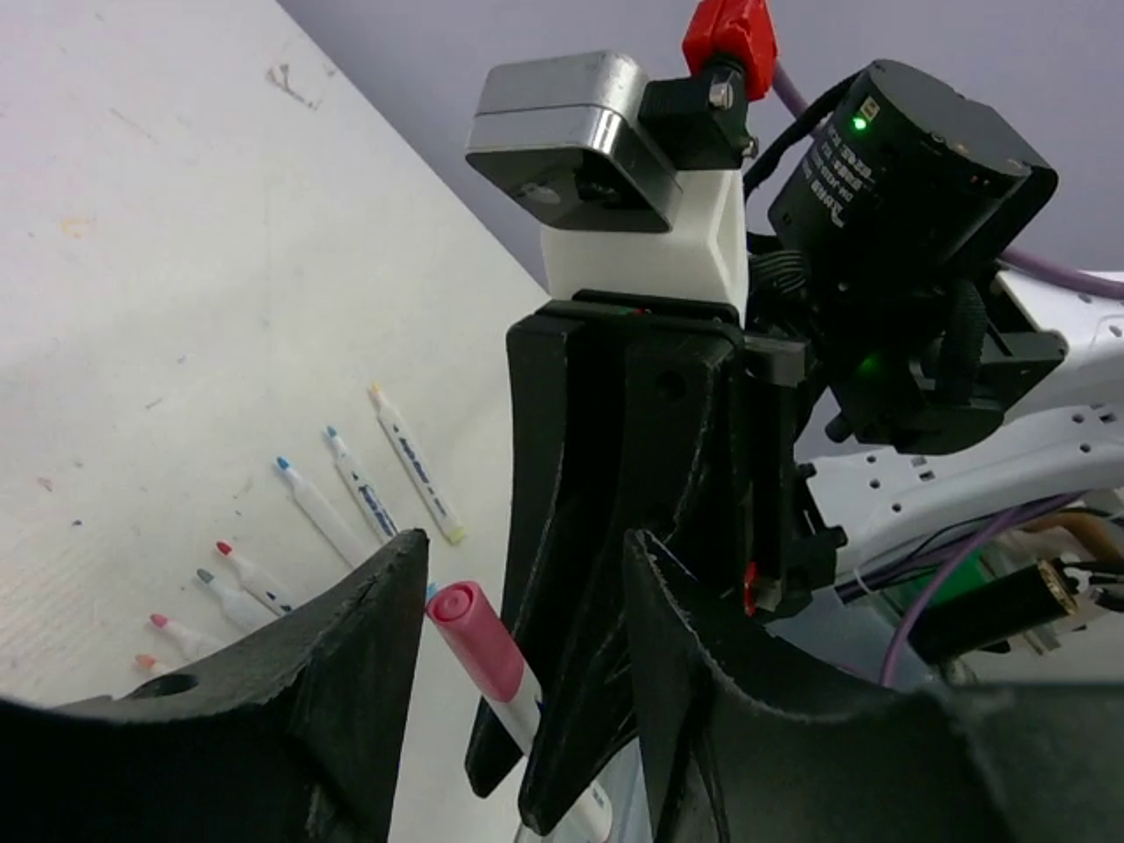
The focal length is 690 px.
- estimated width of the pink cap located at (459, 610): 1 cm.
